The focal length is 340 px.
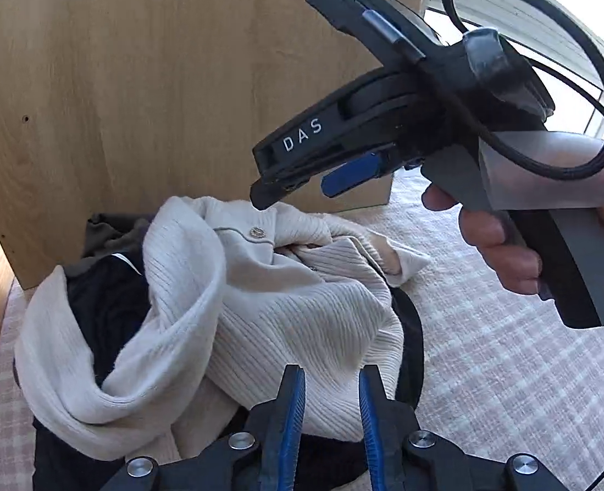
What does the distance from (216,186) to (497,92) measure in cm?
33.5

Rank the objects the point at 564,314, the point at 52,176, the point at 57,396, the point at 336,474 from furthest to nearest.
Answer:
the point at 52,176, the point at 336,474, the point at 57,396, the point at 564,314

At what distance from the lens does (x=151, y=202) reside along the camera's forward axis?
361 millimetres

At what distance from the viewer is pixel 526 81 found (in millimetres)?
85

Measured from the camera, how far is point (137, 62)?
0.888 feet

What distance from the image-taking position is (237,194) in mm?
401

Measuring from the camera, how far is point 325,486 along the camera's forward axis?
0.201 metres

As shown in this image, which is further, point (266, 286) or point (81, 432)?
point (266, 286)

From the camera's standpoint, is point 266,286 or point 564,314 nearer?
point 564,314

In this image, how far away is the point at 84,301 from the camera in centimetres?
20.0

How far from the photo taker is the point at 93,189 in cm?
32.0

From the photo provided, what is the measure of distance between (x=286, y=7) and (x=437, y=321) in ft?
1.247

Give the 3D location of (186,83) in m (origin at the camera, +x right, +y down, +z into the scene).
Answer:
(-0.120, -0.167, 0.305)

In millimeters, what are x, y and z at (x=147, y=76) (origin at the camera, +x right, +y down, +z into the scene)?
(-156, -172, 283)

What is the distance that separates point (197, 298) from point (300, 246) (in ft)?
0.392

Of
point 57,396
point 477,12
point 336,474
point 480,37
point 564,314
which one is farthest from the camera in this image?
point 477,12

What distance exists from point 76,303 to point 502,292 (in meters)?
0.462

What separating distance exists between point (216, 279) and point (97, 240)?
0.143 metres

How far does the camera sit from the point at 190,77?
0.303 metres

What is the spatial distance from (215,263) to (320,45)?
278 mm

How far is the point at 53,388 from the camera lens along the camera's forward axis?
0.146 meters

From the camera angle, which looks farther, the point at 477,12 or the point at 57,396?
the point at 477,12

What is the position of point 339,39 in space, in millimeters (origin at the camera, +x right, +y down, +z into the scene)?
(37, -237, 334)
